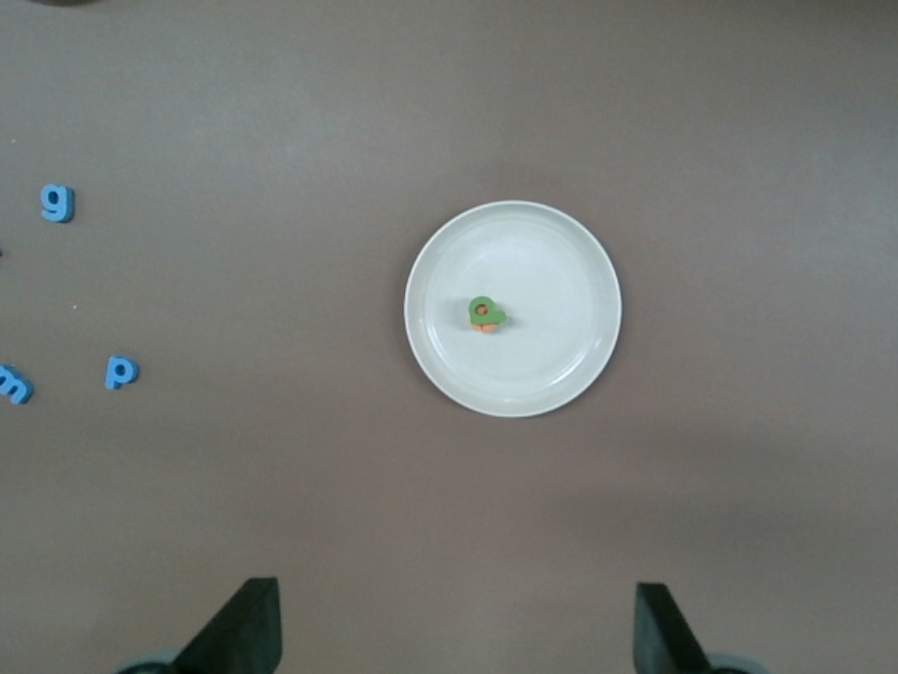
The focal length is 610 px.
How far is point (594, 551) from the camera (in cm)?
62.7
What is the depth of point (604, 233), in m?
0.56
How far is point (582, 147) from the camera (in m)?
0.55
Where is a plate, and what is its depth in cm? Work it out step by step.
Location: (521, 255)
Edges: (404, 308), (621, 308)
Span in the image = 621 - 404 = 217 px
True span: about 20.0 cm
Depth = focal length * true span / span in the image = 610 * 20.0 / 217 = 56.2 cm
